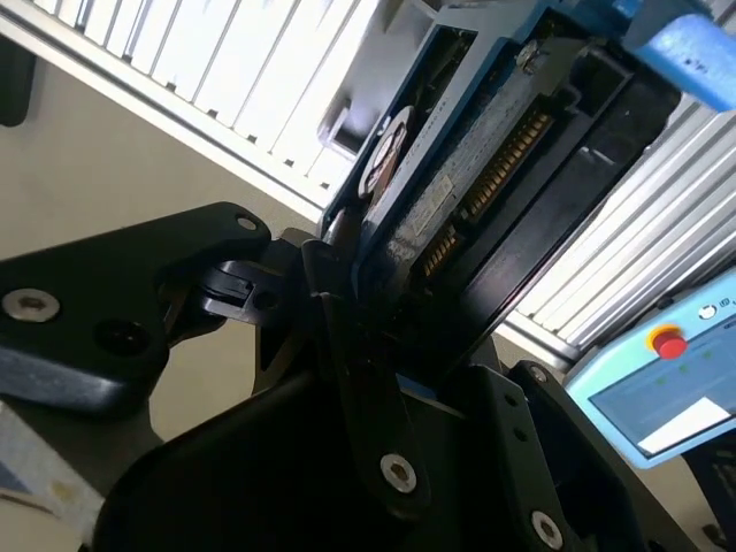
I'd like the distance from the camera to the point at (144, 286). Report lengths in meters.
It's about 0.078 m away.
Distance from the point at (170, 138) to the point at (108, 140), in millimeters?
About 178 mm apart.
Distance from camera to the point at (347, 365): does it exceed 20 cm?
no
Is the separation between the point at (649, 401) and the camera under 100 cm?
yes
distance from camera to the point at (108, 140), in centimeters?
Roughly 125.7 cm from the viewpoint.
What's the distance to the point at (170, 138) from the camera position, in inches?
That's 49.2 in.
